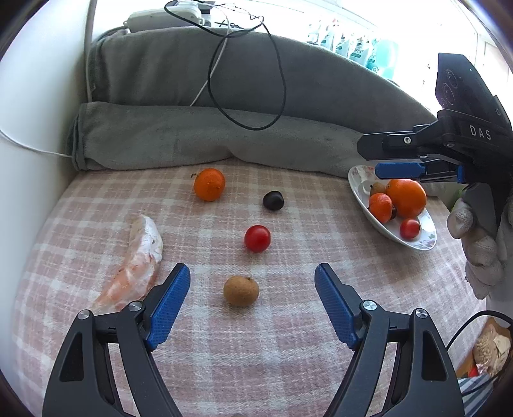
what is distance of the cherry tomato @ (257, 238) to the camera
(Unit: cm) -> 17.2 cm.
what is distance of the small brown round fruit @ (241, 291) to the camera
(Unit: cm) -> 13.4 cm.
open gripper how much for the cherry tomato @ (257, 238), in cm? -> 2.3 cm.
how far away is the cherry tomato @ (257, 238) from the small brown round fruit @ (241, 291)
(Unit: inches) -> 2.1 in.
